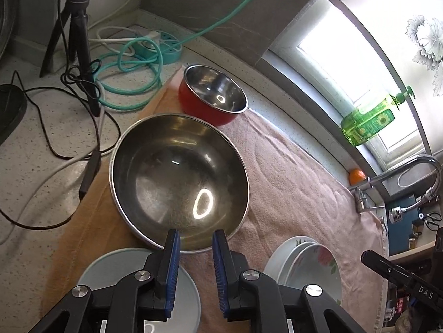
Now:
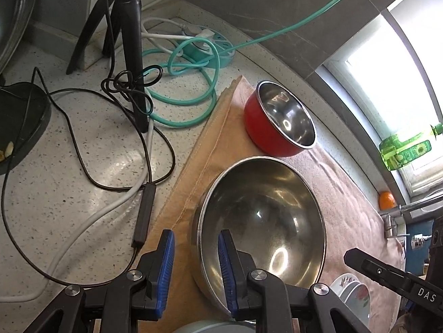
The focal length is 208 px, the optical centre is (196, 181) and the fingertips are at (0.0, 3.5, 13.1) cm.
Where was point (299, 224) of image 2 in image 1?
[222, 175]
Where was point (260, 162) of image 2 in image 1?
[173, 118]
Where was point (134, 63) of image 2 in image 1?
[84, 61]
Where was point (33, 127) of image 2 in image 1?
[12, 117]
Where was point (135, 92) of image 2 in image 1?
[85, 82]
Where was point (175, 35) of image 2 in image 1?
[123, 38]
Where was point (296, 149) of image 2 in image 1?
[225, 116]
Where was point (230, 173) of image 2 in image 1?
[140, 126]
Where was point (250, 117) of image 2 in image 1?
[182, 95]
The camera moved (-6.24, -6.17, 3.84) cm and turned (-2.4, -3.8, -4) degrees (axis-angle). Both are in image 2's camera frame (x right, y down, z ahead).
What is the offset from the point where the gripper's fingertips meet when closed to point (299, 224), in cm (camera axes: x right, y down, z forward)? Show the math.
Match in image 1: (222, 175)
Lens distortion: too large to triangulate
Depth by eye ≈ 19.5 cm
Right of the camera ≈ 10.7 cm
Down from the camera ≈ 4.5 cm
Offset = (right, down, depth) - fingertips = (10.7, 4.5, 19.5) - (0.0, 3.5, 13.1) = (10.7, 1.0, 6.4) cm
Between the fingers? no
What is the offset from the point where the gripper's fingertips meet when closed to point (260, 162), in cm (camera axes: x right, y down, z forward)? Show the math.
Match in image 1: (173, 118)
Lens distortion: small
With the camera's turn undone = (173, 118) rotated by (2.4, 3.8, 4) degrees = (191, 108)
Disparity in x = 191 - 260 = -69 px
Pixels from centre = 191 - 196 = -5 px
Depth = (focal length × move right - pixels from centre × move ahead) / disparity = (208 × (-6.24) - (-5) × 3.84) / (-69) = (-1297.92 - (-19.2)) / (-69) = -1278.72 / (-69) = 18.5 cm
Right of the camera ≈ 6.0 cm
Down from the camera ≈ -1.8 cm
Offset = (right, down, depth) - fingertips = (6.0, -1.8, 18.5) - (0.0, 3.5, 13.1) = (6.0, -5.3, 5.4) cm
Between the fingers? no
